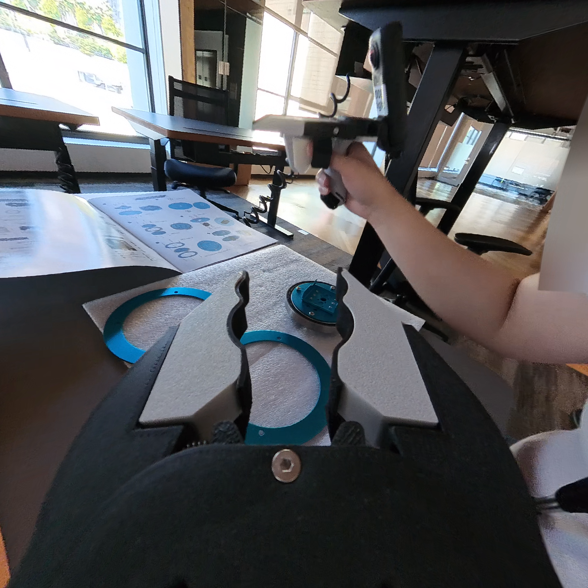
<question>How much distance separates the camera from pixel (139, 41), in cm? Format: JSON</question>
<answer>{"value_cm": 255.1}</answer>
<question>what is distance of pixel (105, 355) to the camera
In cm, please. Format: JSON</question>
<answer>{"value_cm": 21.6}</answer>
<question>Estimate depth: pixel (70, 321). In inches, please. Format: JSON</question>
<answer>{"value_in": 9.4}</answer>
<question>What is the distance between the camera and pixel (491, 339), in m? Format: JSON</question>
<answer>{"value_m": 0.306}</answer>
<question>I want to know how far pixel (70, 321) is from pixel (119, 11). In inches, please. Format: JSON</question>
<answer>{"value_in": 147.8}</answer>
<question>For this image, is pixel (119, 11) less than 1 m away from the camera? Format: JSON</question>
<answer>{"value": false}</answer>
